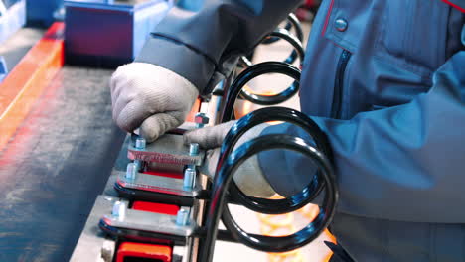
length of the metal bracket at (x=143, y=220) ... 0.115 m.
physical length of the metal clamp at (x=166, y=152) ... 0.100 m.
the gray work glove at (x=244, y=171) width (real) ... 0.096 m.
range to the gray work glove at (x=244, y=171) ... 1.094 m.
